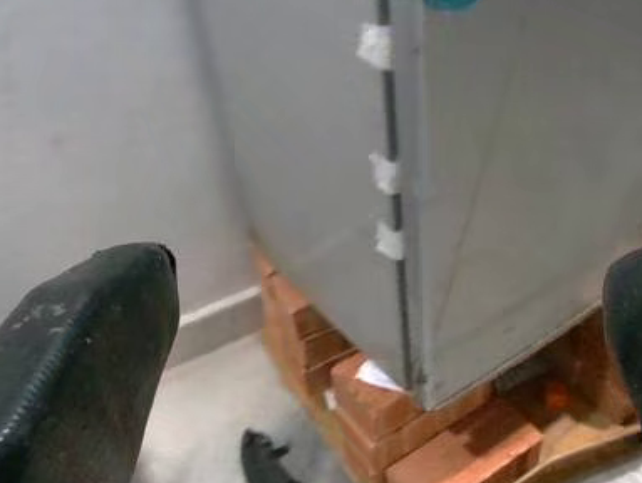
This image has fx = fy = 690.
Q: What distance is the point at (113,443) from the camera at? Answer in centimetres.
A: approx. 7.9 cm
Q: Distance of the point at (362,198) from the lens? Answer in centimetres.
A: approx. 68.4 cm
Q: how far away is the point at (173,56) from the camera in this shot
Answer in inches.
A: approx. 37.0 in
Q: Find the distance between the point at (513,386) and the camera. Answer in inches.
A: approx. 41.2 in
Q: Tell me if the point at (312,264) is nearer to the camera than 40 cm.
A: no
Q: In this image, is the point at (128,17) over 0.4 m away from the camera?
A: yes
